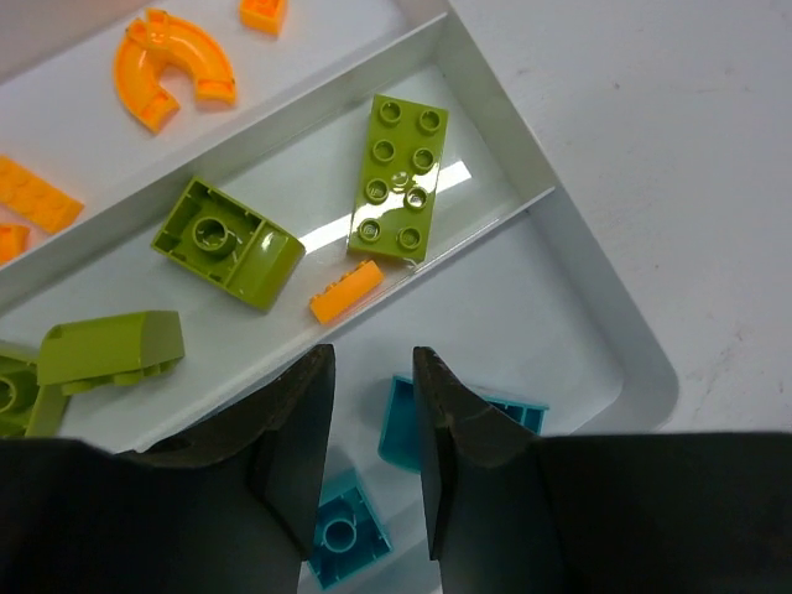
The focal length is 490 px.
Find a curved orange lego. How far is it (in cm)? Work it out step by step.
Pixel: (136, 68)
Edge pixels: (115, 57), (173, 110)
Apparent size = sqrt((173 - 115)^2 + (110 - 57)^2) = 79 px
True size ≈ 3.0 cm
Depth = focal length * true size / apparent size = 490 * 3.0 / 79 = 18.6 cm
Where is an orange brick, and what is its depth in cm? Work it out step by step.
Pixel: (26, 192)
Edge pixels: (20, 214), (42, 180)
Apparent size = sqrt((42 - 20)^2 + (214 - 180)^2) = 40 px
True size ≈ 1.6 cm
Depth = focal length * true size / apparent size = 490 * 1.6 / 40 = 19.6 cm
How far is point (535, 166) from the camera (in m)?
0.20
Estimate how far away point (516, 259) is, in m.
0.22
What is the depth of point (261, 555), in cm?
7.2
